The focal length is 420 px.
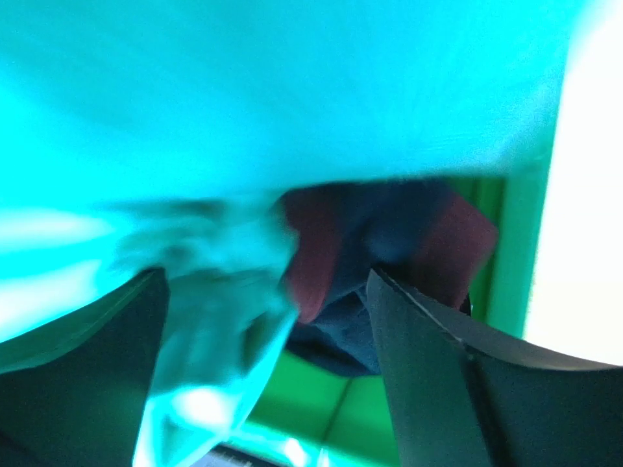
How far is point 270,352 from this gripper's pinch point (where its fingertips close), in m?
0.029

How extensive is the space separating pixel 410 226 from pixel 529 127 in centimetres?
4.3

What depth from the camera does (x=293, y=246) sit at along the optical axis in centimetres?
14.3

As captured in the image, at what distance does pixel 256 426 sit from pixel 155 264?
85 mm

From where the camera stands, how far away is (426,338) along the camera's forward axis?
97mm

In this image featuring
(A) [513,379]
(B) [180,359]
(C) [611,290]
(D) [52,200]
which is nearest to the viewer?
(A) [513,379]

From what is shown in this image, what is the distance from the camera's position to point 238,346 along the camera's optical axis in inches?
5.99

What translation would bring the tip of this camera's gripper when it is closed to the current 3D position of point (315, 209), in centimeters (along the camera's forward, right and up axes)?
(-1.2, 1.7, 2.4)

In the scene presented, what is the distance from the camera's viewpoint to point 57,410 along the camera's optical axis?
0.229 feet

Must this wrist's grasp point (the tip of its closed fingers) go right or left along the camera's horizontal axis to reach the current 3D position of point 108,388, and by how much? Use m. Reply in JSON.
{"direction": "left", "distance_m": 0.031}

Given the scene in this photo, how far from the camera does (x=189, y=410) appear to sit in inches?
6.10

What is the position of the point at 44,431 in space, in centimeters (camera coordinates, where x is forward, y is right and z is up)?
(6.6, -4.5, -3.4)

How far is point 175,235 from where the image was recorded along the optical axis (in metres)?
0.137

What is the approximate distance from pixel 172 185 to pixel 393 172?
0.068 m

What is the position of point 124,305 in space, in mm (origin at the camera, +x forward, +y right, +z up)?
(104, -49, -19)

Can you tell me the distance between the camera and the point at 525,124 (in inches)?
4.88

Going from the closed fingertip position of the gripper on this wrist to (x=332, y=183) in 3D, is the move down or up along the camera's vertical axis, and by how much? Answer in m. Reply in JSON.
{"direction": "up", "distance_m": 0.033}

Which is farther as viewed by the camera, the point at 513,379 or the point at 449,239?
the point at 449,239

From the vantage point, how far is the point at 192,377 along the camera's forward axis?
14.7cm

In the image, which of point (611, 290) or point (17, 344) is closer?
point (17, 344)

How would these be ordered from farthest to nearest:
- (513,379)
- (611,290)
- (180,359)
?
(611,290) > (180,359) > (513,379)

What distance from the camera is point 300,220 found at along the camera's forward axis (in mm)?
138

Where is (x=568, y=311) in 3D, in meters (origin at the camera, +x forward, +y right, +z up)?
(0.184, 0.106, -0.032)

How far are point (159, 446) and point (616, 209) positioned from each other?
0.200 m

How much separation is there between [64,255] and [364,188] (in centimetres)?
10.4

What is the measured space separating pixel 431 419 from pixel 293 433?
96 millimetres
